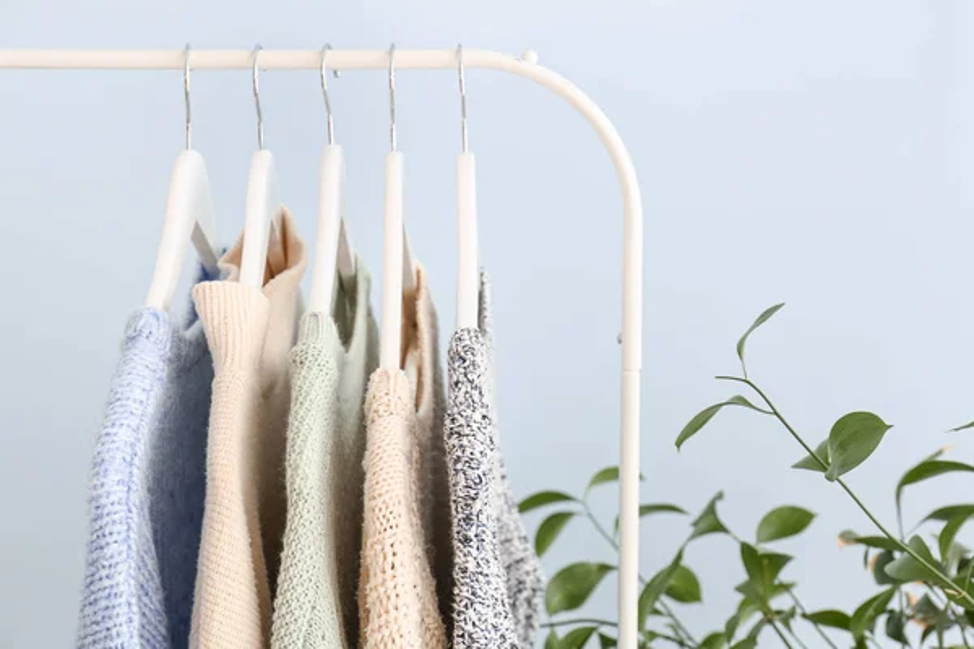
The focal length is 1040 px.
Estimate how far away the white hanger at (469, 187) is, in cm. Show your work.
Edges: (462, 46), (460, 329)
Actual size ~ 17.9 cm
Apparent size = sqrt((462 - 460)**2 + (329 - 46)**2) = 283 px
Depth = focal length * actual size / apparent size = 1040 * 17.9 / 283 = 65.8 cm
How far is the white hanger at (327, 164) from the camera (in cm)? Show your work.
Edges: (330, 48), (317, 312)
Actual size ~ 17.8 cm
Apparent size = sqrt((330 - 317)**2 + (312 - 48)**2) = 264 px
Depth = focal length * actual size / apparent size = 1040 * 17.8 / 264 = 70.1 cm
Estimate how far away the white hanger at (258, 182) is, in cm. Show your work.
Edges: (260, 46), (248, 285)
Actual size ~ 16.0 cm
Apparent size = sqrt((260 - 248)**2 + (285 - 46)**2) = 239 px
Depth = focal length * actual size / apparent size = 1040 * 16.0 / 239 = 69.6 cm
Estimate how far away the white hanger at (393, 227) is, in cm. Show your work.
Edges: (393, 45), (393, 371)
Actual size ~ 21.1 cm
Apparent size = 371 - 45 = 326 px
Depth = focal length * actual size / apparent size = 1040 * 21.1 / 326 = 67.3 cm
